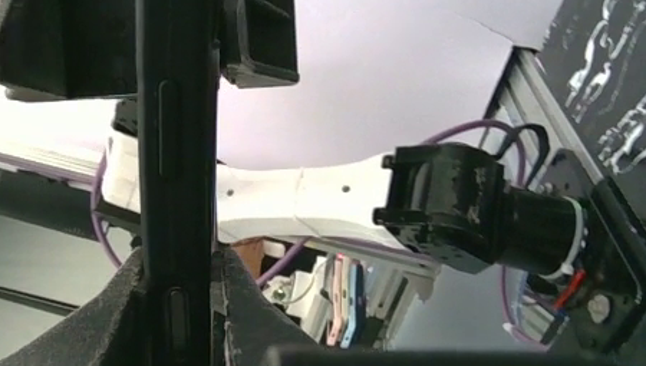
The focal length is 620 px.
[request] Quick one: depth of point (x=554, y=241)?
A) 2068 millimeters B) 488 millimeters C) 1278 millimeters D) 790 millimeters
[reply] B) 488 millimeters
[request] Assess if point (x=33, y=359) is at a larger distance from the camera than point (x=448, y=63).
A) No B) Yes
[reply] A) No
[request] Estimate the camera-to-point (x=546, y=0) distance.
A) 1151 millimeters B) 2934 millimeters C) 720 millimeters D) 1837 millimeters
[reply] C) 720 millimeters
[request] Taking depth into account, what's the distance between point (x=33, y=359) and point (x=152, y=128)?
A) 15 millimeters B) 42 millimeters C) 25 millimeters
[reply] B) 42 millimeters
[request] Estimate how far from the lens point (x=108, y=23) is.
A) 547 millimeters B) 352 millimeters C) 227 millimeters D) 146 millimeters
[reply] C) 227 millimeters
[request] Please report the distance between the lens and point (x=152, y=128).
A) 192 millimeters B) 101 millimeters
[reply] B) 101 millimeters
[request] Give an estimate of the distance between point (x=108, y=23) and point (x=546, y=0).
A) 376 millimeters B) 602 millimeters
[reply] B) 602 millimeters
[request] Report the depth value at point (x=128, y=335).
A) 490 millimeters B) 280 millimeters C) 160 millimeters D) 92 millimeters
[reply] D) 92 millimeters
